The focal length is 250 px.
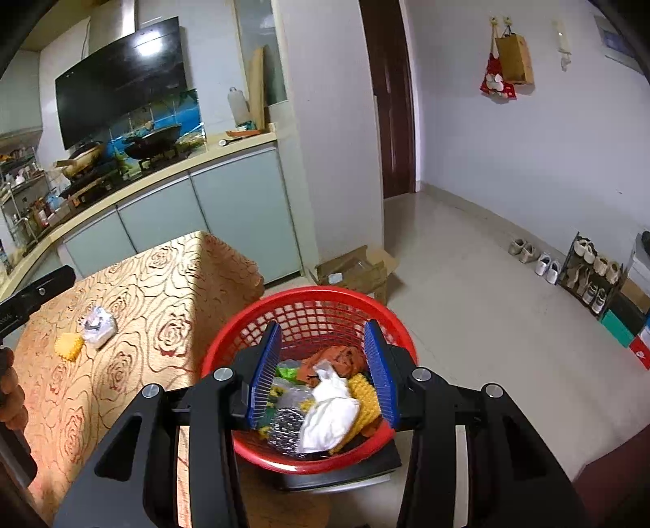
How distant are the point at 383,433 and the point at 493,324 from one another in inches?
42.74

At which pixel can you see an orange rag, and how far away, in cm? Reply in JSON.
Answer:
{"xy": [336, 358], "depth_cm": 27.0}

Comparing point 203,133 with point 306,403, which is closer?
point 306,403

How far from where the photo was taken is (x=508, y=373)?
734 mm

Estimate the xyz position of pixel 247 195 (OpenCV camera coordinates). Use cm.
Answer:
(-32.7, -30.6, 101.7)

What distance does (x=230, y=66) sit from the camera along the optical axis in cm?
104.7

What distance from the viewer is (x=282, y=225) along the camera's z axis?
3.839ft

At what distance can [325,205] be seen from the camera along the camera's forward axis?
910mm

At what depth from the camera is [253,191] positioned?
1.02 m

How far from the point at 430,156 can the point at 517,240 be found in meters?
1.06

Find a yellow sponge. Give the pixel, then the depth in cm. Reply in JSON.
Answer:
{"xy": [365, 396], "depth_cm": 23.1}

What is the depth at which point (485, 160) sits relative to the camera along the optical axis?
140.8 cm

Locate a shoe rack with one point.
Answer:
(588, 272)

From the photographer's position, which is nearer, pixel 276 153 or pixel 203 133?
pixel 276 153

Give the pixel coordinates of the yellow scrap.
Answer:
(68, 345)

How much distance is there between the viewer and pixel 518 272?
1142 millimetres

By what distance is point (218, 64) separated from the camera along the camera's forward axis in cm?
101.2

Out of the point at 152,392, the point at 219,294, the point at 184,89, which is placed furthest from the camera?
the point at 184,89

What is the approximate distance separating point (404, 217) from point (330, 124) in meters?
1.21

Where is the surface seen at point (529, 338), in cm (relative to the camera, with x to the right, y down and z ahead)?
(94.7, 32.6, 81.7)

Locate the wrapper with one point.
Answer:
(97, 322)

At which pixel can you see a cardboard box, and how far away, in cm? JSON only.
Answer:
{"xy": [353, 272], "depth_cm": 105.5}

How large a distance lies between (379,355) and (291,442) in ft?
0.60
